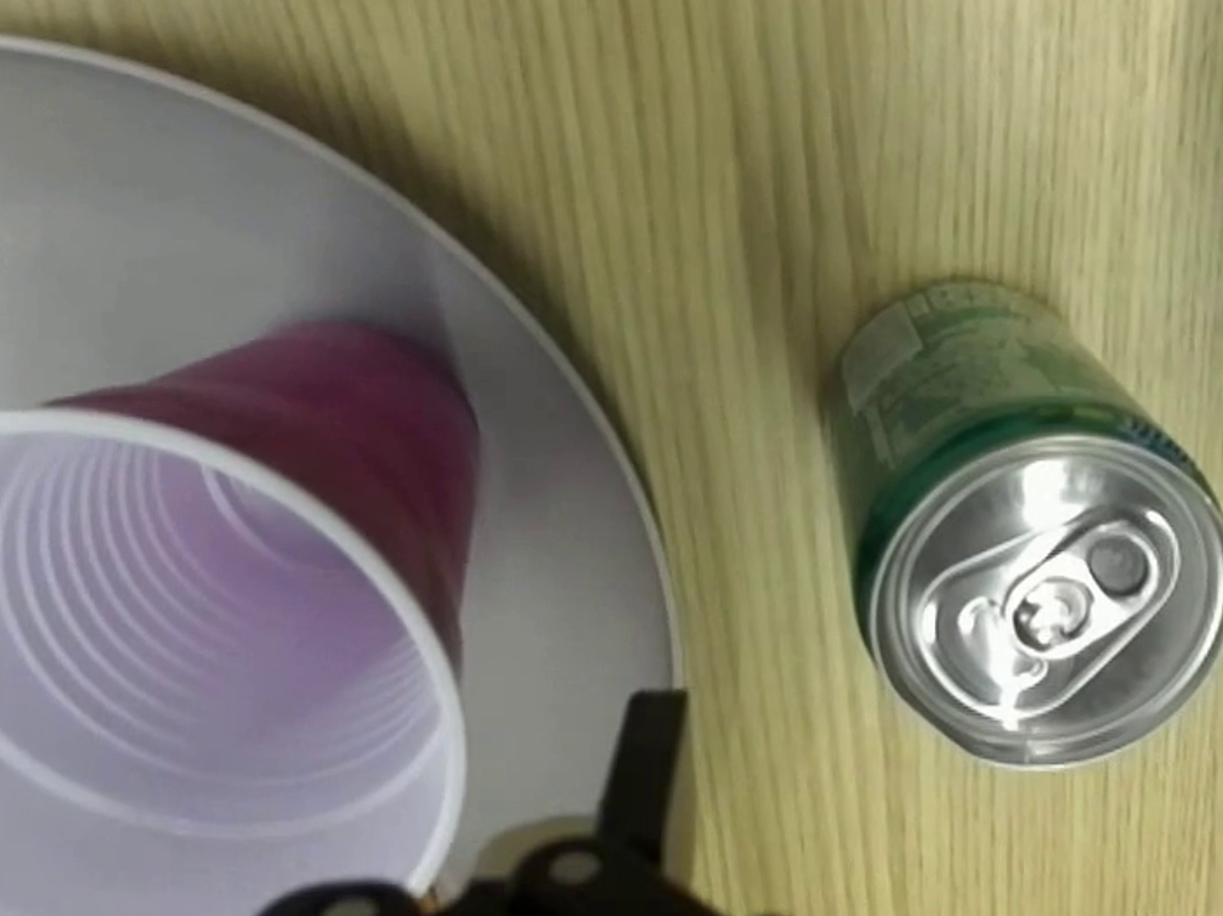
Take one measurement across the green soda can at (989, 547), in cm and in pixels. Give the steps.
True size ≈ 5.2 cm
Edges: (874, 656), (1137, 408)
Size in the image = √((1137 - 874)² + (656 - 408)²) = 361 px
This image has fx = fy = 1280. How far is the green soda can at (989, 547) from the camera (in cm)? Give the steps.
Depth = focal length × true size / size in the image = 1280 × 5.2 / 361 = 18.4 cm
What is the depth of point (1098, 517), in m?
0.182
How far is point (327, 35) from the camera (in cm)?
24.4
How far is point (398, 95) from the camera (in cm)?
24.9
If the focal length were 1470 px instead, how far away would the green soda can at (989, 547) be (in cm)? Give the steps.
Depth = focal length × true size / size in the image = 1470 × 5.2 / 361 = 21.2 cm
